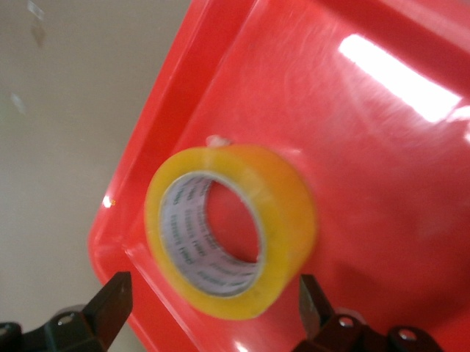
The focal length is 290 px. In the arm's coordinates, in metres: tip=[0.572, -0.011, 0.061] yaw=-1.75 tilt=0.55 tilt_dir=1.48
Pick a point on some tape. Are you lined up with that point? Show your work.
Tape: pixel (228, 287)
Spot straight below the gripper: (262, 245)
Error right in the image ≈ -0.005 m
Error up in the image ≈ -0.016 m
Image right, in the arm's axes = (cos(yaw), sin(yaw)) = (cos(-1.75), sin(-1.75)) = (-0.178, -0.984)
Image up, in the arm's axes = (-sin(yaw), cos(yaw)) = (0.984, -0.178)
Move = error right × image right + error up × image up = -0.005 × (-0.178, -0.984) + (-0.016) × (0.984, -0.178) = (-0.015, 0.008) m
Target = tip + move = (0.572, -0.011) + (-0.015, 0.008) = (0.557, -0.003) m
Length of the move = √((-0.015)² + 0.008²) = 0.017 m
Lined up (within 0.02 m)? 0.017 < 0.02, so yes
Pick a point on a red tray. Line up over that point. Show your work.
Red tray: pixel (304, 78)
Spot straight below the gripper: (262, 245)
Error right in the image ≈ 0.031 m
Error up in the image ≈ 0.117 m
Image right, in the arm's axes = (cos(yaw), sin(yaw)) = (cos(-1.75), sin(-1.75)) = (-0.178, -0.984)
Image up, in the arm's axes = (-sin(yaw), cos(yaw)) = (0.984, -0.178)
Move = error right × image right + error up × image up = 0.031 × (-0.178, -0.984) + 0.117 × (0.984, -0.178) = (0.110, -0.051) m
Target = tip + move = (0.572, -0.011) + (0.110, -0.051) = (0.682, -0.062) m
Length of the move = √(0.110² + (-0.051)²) = 0.121 m
Lined up before moving (within 0.02 m)? 0.121 ≥ 0.02, so no
